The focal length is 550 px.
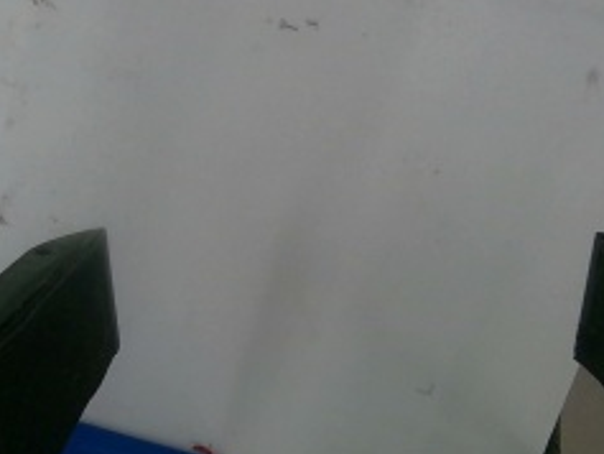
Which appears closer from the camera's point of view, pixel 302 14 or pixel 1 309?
pixel 1 309

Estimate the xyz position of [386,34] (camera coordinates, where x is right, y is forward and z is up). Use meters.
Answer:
(0.033, 0.216, 0.075)

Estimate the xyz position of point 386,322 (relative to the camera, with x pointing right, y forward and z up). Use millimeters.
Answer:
(36, 236, -40)

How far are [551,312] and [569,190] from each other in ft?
0.171

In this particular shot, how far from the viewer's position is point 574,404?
307mm

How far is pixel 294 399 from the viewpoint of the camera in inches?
9.53

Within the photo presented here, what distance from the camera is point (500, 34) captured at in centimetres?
21.6

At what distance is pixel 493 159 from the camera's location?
0.225m

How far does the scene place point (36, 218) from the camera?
0.227 metres

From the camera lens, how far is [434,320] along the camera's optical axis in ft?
0.776

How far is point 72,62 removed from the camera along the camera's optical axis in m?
0.216

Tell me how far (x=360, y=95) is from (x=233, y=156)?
0.057 meters

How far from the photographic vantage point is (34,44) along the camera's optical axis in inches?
8.46

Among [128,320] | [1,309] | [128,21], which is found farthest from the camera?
[128,320]

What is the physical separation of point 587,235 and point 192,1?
186 millimetres

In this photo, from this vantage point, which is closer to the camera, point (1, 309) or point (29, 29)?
point (1, 309)

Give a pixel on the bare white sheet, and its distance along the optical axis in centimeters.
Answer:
[284,169], 22.4 centimeters

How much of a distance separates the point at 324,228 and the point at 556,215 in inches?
3.76
